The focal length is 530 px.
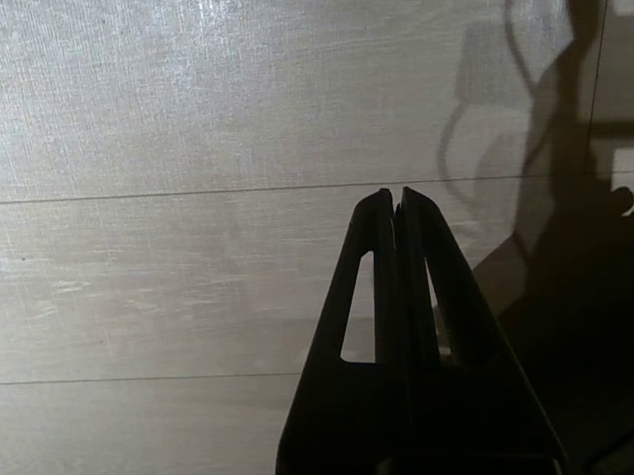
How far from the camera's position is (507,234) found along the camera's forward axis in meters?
0.457

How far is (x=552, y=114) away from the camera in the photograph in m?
0.411

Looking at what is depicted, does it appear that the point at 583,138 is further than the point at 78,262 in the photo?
No

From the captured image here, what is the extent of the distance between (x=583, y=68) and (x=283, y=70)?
230 mm

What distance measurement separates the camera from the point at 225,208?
0.465 m

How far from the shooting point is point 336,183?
448 millimetres

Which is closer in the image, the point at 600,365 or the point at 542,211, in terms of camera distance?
the point at 542,211

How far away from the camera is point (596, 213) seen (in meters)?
0.443

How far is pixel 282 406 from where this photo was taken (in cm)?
56.1

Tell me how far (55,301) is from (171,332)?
0.113 m

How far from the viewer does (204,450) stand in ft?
1.953

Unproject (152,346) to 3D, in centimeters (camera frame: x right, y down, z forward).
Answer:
(-16.0, 10.7, 53.6)

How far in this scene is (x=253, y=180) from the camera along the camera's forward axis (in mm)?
452

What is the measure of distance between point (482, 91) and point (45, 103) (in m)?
0.348

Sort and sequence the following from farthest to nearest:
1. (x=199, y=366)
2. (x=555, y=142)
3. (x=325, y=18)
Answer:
(x=199, y=366) > (x=555, y=142) > (x=325, y=18)

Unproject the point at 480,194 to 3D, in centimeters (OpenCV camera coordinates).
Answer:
(13.9, -3.7, 44.3)

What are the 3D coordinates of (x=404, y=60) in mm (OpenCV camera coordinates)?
(67, -136, 402)

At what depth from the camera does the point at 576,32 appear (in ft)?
1.259

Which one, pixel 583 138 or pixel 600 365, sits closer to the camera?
pixel 583 138

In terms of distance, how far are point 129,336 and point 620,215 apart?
467 millimetres

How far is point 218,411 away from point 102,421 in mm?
128

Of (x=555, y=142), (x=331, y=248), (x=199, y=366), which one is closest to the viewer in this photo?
(x=555, y=142)

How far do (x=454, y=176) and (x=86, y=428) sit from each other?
1.547ft
